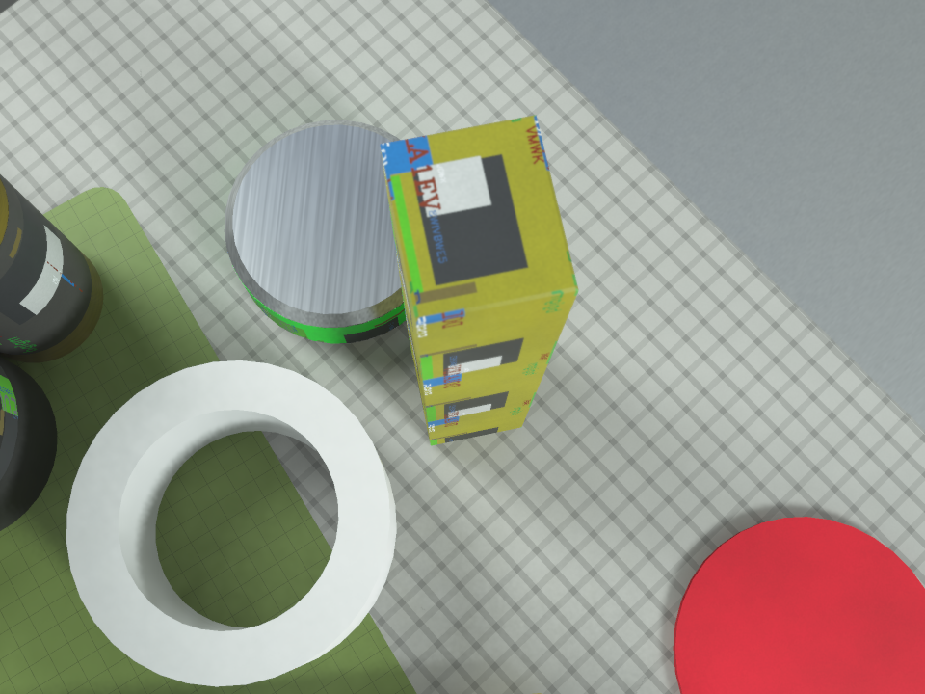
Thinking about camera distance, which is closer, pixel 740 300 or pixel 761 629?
pixel 761 629

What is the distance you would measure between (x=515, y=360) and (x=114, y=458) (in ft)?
0.524

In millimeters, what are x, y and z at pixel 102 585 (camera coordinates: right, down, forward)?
(-123, 81, 364)

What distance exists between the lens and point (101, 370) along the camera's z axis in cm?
43.0

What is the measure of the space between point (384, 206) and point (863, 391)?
0.207 metres

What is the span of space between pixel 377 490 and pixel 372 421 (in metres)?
0.058

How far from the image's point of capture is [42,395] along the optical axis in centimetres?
42.3

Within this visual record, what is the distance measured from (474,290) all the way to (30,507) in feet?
0.850

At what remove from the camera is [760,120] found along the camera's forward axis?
1.432m

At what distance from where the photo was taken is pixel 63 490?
1.374ft

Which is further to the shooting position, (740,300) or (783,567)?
(740,300)

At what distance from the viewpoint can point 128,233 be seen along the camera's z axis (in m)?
0.444

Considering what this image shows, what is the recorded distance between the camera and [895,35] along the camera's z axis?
4.802 feet

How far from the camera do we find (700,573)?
41.1cm

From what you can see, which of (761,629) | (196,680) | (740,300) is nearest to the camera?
(196,680)

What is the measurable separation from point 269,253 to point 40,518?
13.7 centimetres

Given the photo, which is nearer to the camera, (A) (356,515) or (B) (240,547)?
(A) (356,515)

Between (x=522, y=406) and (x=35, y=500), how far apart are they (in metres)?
0.196

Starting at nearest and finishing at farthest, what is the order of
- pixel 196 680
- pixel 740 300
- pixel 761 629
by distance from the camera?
pixel 196 680, pixel 761 629, pixel 740 300

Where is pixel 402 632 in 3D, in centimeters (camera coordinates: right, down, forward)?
(-2.3, 10.9, 40.8)

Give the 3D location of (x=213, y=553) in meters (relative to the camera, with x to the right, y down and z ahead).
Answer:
(-0.097, 0.080, 0.414)

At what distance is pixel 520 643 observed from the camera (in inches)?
16.06

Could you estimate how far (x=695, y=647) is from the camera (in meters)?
0.404
